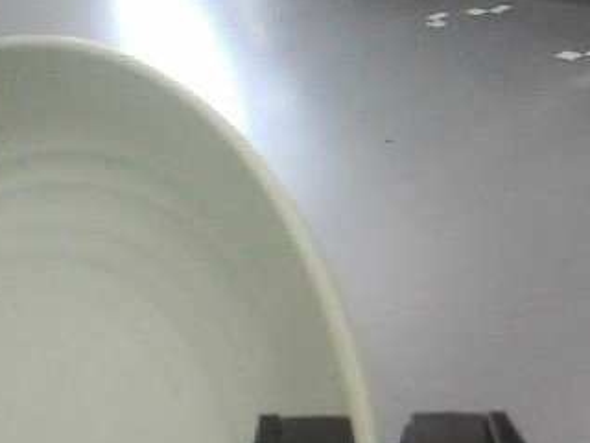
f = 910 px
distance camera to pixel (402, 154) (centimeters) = 234.5
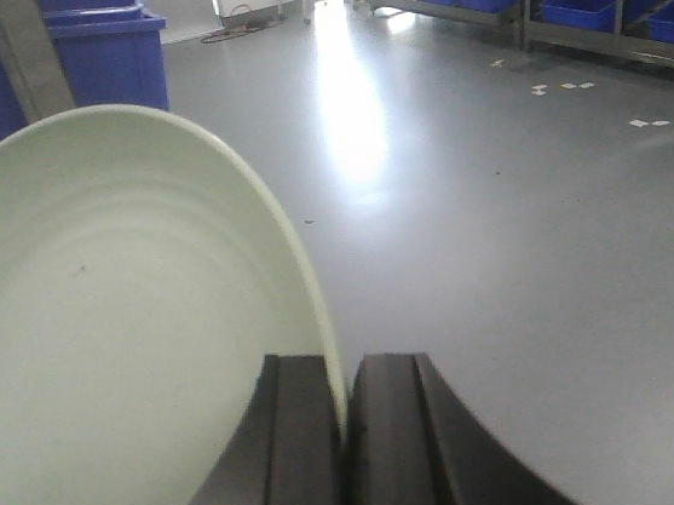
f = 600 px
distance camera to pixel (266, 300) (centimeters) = 15.9
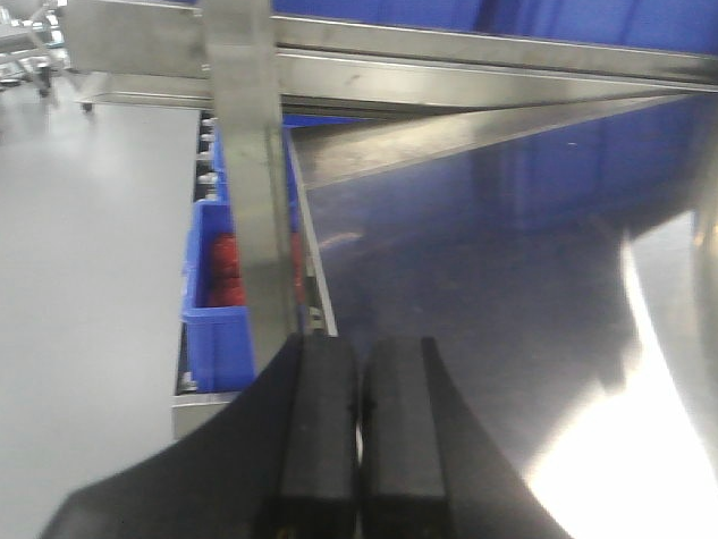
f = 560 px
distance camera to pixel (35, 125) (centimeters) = 281.6
